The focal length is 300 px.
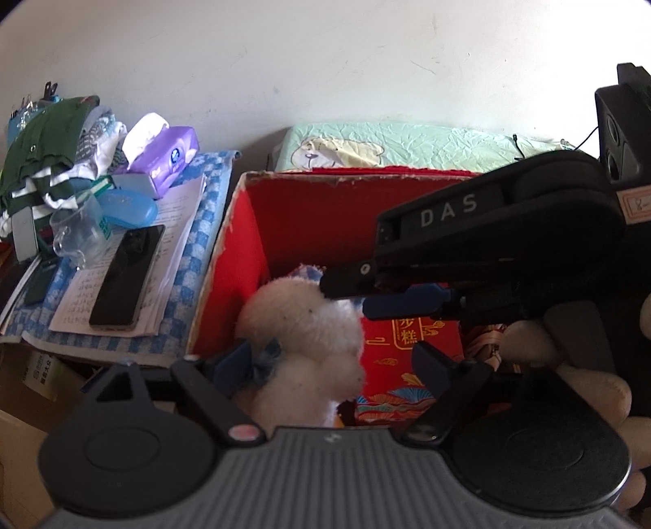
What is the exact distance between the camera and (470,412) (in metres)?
0.072

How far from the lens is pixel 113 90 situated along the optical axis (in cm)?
42.5

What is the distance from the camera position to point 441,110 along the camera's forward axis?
20.70 inches

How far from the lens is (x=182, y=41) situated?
385mm

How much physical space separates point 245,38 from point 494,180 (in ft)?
1.802

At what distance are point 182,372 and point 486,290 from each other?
5.68 inches

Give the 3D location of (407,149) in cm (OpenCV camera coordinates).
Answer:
(12.3, -20.6, 47.6)

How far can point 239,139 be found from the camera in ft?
1.866

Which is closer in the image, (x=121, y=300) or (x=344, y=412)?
(x=344, y=412)

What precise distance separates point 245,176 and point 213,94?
43.8 cm

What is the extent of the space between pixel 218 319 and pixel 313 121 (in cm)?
51.2

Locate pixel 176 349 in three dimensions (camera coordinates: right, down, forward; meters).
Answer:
(-0.156, 0.078, 0.263)

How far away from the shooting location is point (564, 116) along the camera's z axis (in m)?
0.493

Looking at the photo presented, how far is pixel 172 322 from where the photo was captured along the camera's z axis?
11.05 inches

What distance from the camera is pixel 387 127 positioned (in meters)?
0.531

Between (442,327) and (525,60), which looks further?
(525,60)

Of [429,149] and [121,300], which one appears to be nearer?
[121,300]

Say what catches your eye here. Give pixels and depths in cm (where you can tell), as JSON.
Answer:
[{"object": "white plush bunny", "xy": [303, 337], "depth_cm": 13.8}, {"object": "speaker", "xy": [622, 133]}, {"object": "open red cardboard box", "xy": [285, 227], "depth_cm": 23.4}, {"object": "phone", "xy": [126, 276], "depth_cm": 30.8}]
